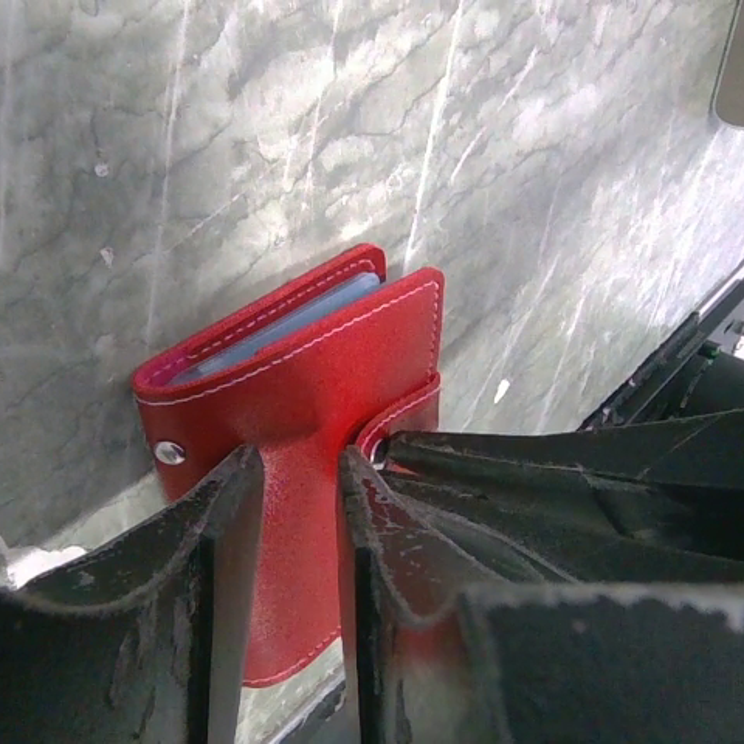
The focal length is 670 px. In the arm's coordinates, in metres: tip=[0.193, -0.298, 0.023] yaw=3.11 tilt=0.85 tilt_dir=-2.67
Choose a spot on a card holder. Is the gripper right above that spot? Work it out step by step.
Card holder: at (337, 386)
Spot straight below the gripper: (283, 446)
Offset right in the image: about 0.016 m
Offset up in the image: about 0.011 m
Image right, in the arm's axes = (cos(yaw), sin(yaw)) = (cos(3.11), sin(3.11)) = (-1.000, 0.032)
Image up, in the arm's axes = (-sin(yaw), cos(yaw)) = (-0.032, -1.000)
Move = offset right * image right + offset up * image up = 0.016 * (-1.000, 0.032) + 0.011 * (-0.032, -1.000) = (-0.016, -0.010) m
Goal = tip + move = (0.193, -0.298) + (-0.016, -0.010) = (0.177, -0.308) m
Distance to move = sqrt((-0.016)^2 + (-0.010)^2) = 0.019 m
Lined up (within 0.02 m)? 0.019 < 0.02, so yes
